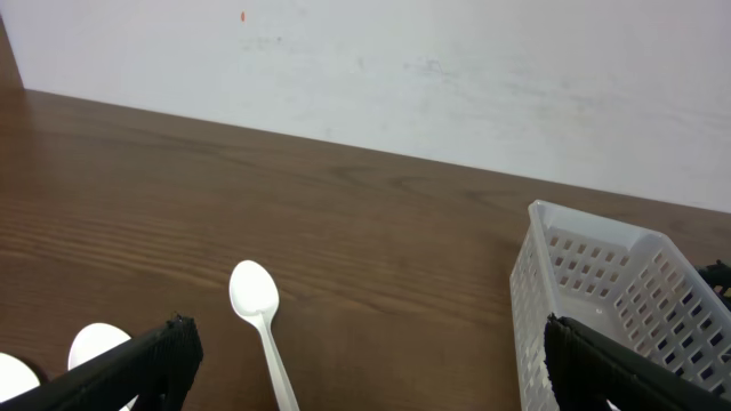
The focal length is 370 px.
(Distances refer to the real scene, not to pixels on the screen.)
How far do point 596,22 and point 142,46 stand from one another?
65.1 cm

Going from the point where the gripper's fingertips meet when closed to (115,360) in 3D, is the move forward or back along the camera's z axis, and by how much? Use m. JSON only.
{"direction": "back", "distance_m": 0.027}

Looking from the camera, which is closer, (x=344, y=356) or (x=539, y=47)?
(x=344, y=356)

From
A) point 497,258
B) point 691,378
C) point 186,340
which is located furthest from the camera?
point 497,258

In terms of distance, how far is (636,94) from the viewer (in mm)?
549

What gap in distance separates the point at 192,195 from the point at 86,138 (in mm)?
202

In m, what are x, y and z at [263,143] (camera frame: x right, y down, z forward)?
(-0.161, -0.096, 0.567)

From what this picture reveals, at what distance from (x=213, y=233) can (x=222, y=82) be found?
0.304 meters

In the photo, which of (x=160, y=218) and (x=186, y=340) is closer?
(x=186, y=340)

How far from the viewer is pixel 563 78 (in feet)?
1.779

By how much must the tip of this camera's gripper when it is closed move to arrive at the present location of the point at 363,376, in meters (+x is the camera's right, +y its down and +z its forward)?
(-0.002, 0.090, 0.174)

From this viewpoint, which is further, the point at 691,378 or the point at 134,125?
the point at 134,125

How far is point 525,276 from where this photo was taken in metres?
0.325

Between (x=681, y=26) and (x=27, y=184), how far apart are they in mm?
820

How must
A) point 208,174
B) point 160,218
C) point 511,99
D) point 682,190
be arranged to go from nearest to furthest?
point 160,218, point 208,174, point 511,99, point 682,190

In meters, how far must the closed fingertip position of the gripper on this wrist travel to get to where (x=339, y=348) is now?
0.206

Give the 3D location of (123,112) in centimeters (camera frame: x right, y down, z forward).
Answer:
(-38.2, -14.6, 57.3)

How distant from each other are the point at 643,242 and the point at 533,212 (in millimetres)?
106

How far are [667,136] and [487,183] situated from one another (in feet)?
0.974

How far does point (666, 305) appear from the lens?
31.1 cm

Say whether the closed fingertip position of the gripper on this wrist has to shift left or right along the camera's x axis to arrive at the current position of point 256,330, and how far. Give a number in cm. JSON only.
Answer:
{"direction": "left", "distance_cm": 8.6}

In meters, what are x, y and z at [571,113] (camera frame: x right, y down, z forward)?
(0.314, -0.143, 0.570)

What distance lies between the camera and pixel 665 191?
63.3 cm

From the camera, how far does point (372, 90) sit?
566 millimetres

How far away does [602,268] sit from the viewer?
0.364 meters

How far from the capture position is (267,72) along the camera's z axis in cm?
56.0

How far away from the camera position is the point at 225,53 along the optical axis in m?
0.547
